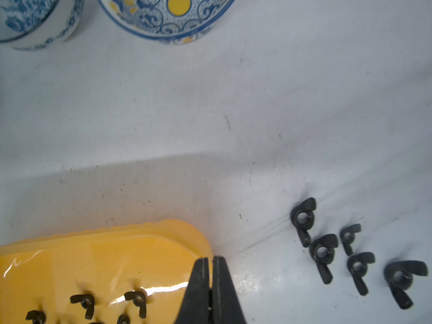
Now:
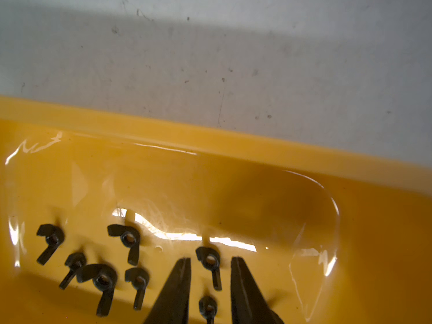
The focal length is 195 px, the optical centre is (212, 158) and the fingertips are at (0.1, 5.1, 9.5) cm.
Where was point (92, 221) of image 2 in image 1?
[63, 299]
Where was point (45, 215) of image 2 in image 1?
[31, 304]
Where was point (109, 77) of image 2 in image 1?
[61, 206]
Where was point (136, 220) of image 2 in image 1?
[92, 288]
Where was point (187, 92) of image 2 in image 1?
[104, 201]
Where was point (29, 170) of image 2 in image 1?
[19, 277]
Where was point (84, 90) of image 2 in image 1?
[48, 216]
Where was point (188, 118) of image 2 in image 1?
[108, 215]
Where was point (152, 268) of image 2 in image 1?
[106, 320]
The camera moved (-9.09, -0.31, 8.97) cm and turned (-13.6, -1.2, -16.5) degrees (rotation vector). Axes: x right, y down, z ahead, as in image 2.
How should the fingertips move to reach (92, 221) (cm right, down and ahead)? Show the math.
In image 1: (63, 299)
Lens distortion: small
Corrected for the turn = (63, 299) rotated by (13.6, 1.2, 16.5) degrees = (60, 197)
Disparity in x = 60 − 92 = -32 px
Pixels from centre = 60 − 212 = -152 px
Depth = (focal length × move right − pixels from centre × move ahead) / disparity = (195 × (-9.09) − (-152) × 8.97) / (-32) = (-1772.55 − (-1363.44)) / (-32) = -409.11 / (-32) = 12.8 cm
Right of the camera ≈ -7.9 cm
Down from the camera ≈ 3.9 cm
Offset = (right, down, depth) − fingertips = (-7.9, 3.9, 12.8) − (0.1, 5.1, 9.5) = (-8.0, -1.2, 3.3) cm
Between the fingers? no
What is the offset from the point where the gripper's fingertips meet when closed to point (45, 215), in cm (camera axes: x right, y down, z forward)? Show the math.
In image 1: (31, 304)
Lens distortion: small, but non-square pixels can throw off triangulation
Depth ≈ 13.2 cm
Right of the camera ≈ -11.3 cm
Down from the camera ≈ 3.6 cm
Offset = (right, down, depth) − fingertips = (-11.3, 3.6, 13.2) − (0.1, 5.1, 9.5) = (-11.4, -1.5, 3.7) cm
Between the fingers? no
